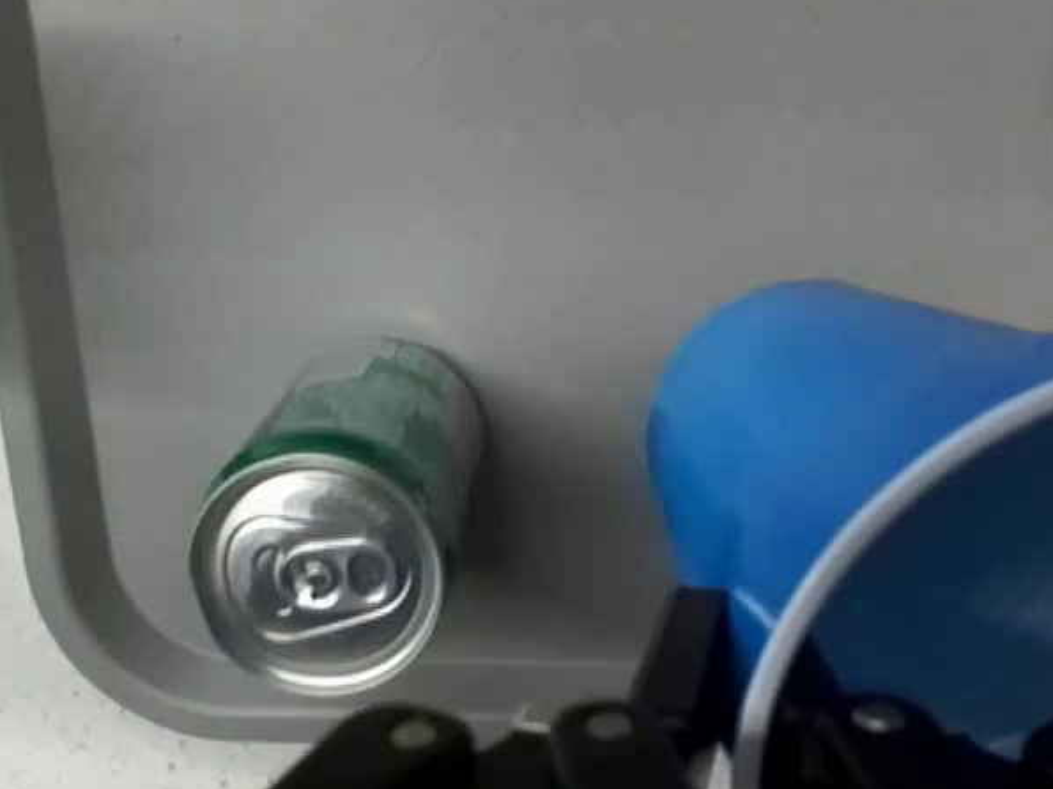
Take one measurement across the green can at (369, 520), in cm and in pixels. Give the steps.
True span ≈ 5.1 cm
Edge pixels: (214, 481), (456, 543)
Apparent span = sqrt((456 - 214)^2 + (543 - 481)^2) = 250 px
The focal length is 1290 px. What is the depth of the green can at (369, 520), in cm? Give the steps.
Distance from the camera = focal length * true span / apparent span = 1290 * 5.1 / 250 = 26.3 cm
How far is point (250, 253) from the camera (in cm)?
34.9
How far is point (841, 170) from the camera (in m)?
0.33
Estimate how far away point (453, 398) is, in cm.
33.1
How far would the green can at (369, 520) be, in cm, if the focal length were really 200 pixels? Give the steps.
Distance from the camera = focal length * true span / apparent span = 200 * 5.1 / 250 = 4.1 cm
